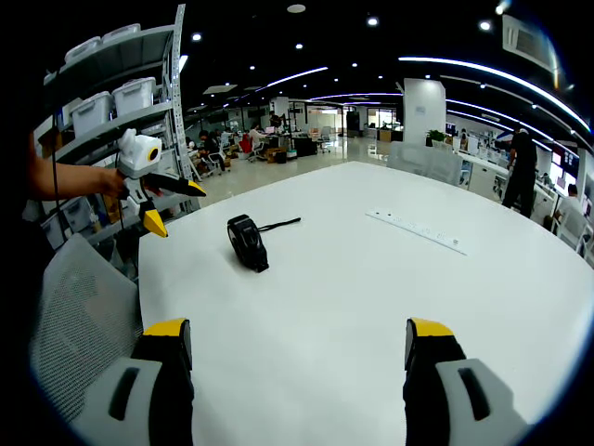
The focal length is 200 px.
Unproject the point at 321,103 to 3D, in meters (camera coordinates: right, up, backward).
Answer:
(0.714, 3.880, -5.242)

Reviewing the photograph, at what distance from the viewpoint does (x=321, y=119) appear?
17.751 feet

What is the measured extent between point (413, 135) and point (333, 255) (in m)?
5.334

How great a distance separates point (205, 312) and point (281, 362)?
14.7 cm

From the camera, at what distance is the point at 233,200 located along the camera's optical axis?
0.670m

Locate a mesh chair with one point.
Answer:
(74, 316)

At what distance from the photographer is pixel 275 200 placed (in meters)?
0.637

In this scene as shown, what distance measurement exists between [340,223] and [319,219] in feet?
0.178

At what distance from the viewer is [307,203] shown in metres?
0.596

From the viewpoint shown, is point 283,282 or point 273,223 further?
point 273,223

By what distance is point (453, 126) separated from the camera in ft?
12.429

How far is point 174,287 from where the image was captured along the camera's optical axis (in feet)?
1.022

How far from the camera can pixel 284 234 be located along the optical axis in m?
0.450

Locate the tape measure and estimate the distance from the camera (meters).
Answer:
(248, 242), 0.334 meters

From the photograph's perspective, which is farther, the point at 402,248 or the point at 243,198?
the point at 243,198

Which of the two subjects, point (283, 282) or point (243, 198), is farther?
point (243, 198)

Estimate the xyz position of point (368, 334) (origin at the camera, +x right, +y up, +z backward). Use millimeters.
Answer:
(93, -140, -221)

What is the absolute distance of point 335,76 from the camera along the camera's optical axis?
438.9 centimetres

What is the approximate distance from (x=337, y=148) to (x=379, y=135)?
4.678 ft
